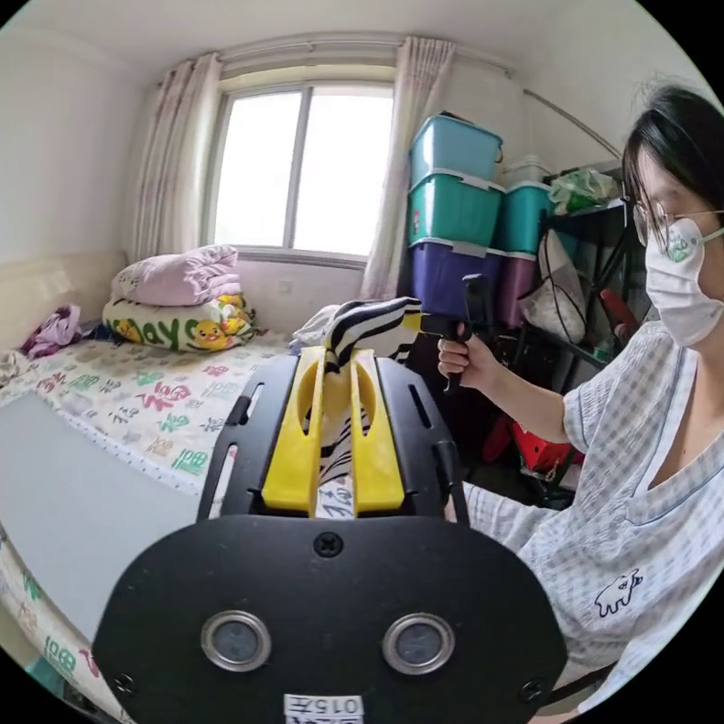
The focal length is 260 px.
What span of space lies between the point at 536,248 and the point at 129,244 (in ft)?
10.19

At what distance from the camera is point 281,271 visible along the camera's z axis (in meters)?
1.81

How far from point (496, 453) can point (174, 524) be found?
134.3 cm

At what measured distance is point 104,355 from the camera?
1.10 m

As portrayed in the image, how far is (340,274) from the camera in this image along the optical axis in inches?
71.70

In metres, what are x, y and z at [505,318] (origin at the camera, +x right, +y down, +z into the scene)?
(0.708, -0.198, 1.151)

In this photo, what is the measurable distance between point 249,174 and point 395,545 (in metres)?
2.56

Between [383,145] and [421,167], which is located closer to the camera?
[421,167]

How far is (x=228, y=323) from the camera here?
1.44 m

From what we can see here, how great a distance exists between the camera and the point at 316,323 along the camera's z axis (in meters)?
1.18

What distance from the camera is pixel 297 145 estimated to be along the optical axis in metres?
1.59

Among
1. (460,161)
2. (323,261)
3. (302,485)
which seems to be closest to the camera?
(302,485)

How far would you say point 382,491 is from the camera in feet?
0.22

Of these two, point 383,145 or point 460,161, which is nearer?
point 460,161

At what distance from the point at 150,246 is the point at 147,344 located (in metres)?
1.01

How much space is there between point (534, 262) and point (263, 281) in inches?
70.37

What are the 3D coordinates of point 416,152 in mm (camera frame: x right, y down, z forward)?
(356, -1214, 1189)

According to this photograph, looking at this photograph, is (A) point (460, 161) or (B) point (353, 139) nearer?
(A) point (460, 161)

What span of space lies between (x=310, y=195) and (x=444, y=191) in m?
1.25

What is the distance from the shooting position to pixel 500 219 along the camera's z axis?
1.11 metres

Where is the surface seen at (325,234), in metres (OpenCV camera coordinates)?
(-0.281, -1.018, 1.894)

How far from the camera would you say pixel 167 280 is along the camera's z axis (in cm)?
114.0

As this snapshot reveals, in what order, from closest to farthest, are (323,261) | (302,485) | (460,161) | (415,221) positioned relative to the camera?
1. (302,485)
2. (460,161)
3. (415,221)
4. (323,261)
